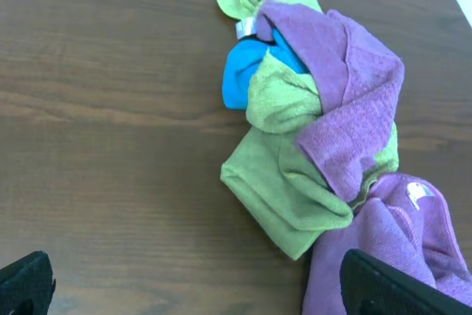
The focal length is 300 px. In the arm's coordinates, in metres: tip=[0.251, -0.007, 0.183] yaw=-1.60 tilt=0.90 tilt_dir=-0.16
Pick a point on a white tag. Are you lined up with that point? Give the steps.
White tag: at (418, 192)
Spot straight below the gripper: (158, 300)
Gap right in the image ≈ 0.261 m
Gap up in the image ≈ 0.103 m
Image right, in the arm's axes = (cos(yaw), sin(yaw)) = (cos(-1.60), sin(-1.60)) = (-0.029, -1.000)
Image up, in the arm's axes = (-sin(yaw), cos(yaw)) = (1.000, -0.029)
Move = gap right · image right + gap up · image up = 0.261 · (-0.029, -1.000) + 0.103 · (1.000, -0.029) = (0.095, -0.264) m
New position = tip + move = (0.251, -0.007) + (0.095, -0.264) = (0.346, -0.271) m
Distance to move = √(0.095² + (-0.264)²) = 0.281 m
Lined up (within 0.02 m)? 0.281 ≥ 0.02, so no
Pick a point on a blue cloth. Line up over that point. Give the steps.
Blue cloth: at (242, 71)
Spot straight below the gripper: (158, 300)
Gap right in the image ≈ 0.085 m
Gap up in the image ≈ 0.248 m
Image right, in the arm's axes = (cos(yaw), sin(yaw)) = (cos(-1.60), sin(-1.60)) = (-0.029, -1.000)
Image up, in the arm's axes = (-sin(yaw), cos(yaw)) = (1.000, -0.029)
Move = gap right · image right + gap up · image up = 0.085 · (-0.029, -1.000) + 0.248 · (1.000, -0.029) = (0.246, -0.092) m
New position = tip + move = (0.251, -0.007) + (0.246, -0.092) = (0.497, -0.099) m
Distance to move = √(0.246² + (-0.092)²) = 0.263 m
Lined up to begin with (within 0.02 m)? 0.263 ≥ 0.02, so no
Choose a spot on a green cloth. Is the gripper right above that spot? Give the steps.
Green cloth: at (287, 175)
Spot straight below the gripper: (158, 300)
Gap right in the image ≈ 0.127 m
Gap up in the image ≈ 0.120 m
Image right, in the arm's axes = (cos(yaw), sin(yaw)) = (cos(-1.60), sin(-1.60)) = (-0.029, -1.000)
Image up, in the arm's axes = (-sin(yaw), cos(yaw)) = (1.000, -0.029)
Move = gap right · image right + gap up · image up = 0.127 · (-0.029, -1.000) + 0.120 · (1.000, -0.029) = (0.116, -0.130) m
New position = tip + move = (0.251, -0.007) + (0.116, -0.130) = (0.367, -0.137) m
Distance to move = √(0.116² + (-0.130)²) = 0.174 m
Lined up (within 0.02 m)? 0.174 ≥ 0.02, so no
